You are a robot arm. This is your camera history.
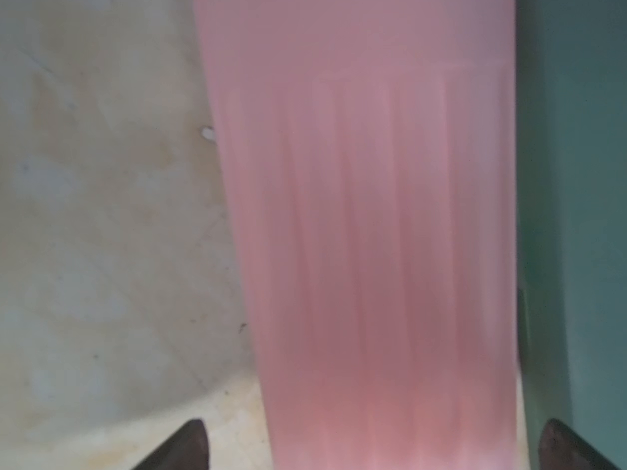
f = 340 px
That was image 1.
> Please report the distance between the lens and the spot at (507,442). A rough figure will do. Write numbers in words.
ten centimetres
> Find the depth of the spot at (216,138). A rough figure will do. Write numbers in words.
nine centimetres
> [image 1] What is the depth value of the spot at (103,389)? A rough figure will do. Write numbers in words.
twelve centimetres
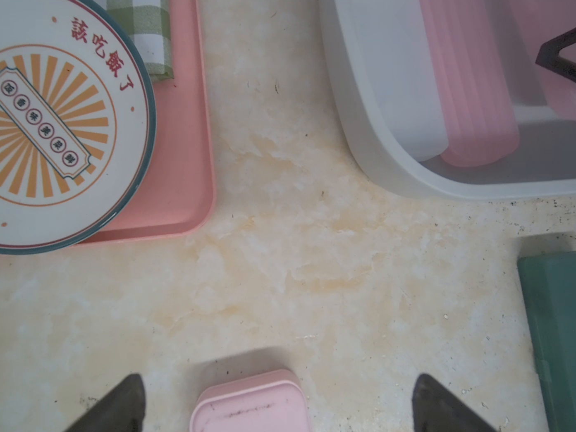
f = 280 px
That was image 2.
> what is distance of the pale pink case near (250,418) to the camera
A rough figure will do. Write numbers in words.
twenty centimetres
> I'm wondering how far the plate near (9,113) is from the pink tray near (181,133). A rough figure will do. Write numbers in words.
fourteen centimetres
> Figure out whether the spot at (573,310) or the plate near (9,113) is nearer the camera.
the plate near (9,113)
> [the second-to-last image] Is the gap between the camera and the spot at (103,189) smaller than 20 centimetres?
yes
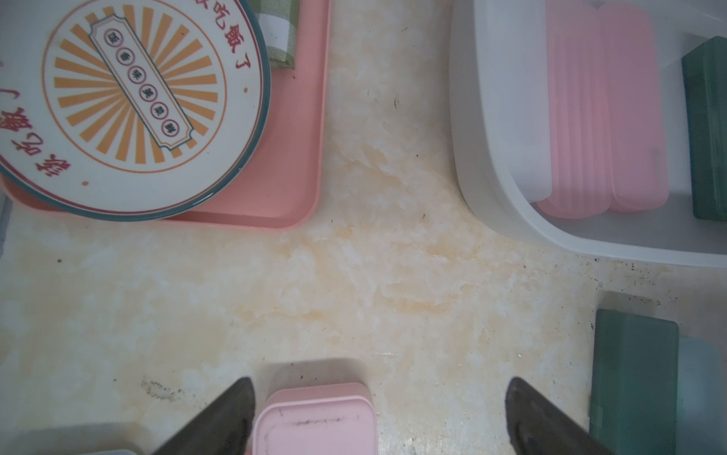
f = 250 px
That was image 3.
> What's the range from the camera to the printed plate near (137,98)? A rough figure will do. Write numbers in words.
twenty centimetres
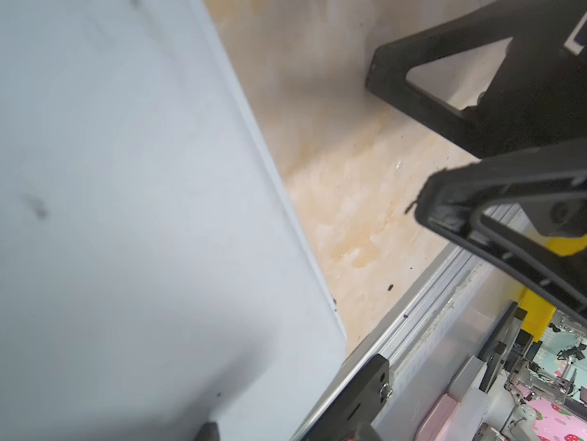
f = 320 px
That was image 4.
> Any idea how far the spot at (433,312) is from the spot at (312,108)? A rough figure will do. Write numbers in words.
twenty-five centimetres
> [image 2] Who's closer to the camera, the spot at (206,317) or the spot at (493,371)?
the spot at (206,317)
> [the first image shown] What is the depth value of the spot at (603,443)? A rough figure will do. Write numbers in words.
ten centimetres
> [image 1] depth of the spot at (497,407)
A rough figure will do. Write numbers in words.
ten centimetres
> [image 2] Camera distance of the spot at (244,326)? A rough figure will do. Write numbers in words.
twenty-four centimetres
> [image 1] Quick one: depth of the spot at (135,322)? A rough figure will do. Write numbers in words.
eleven centimetres
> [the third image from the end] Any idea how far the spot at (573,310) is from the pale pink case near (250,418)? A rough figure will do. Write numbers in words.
twenty-nine centimetres
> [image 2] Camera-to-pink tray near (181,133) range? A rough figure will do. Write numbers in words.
twenty-five centimetres
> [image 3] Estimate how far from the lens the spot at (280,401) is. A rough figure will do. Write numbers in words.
nineteen centimetres
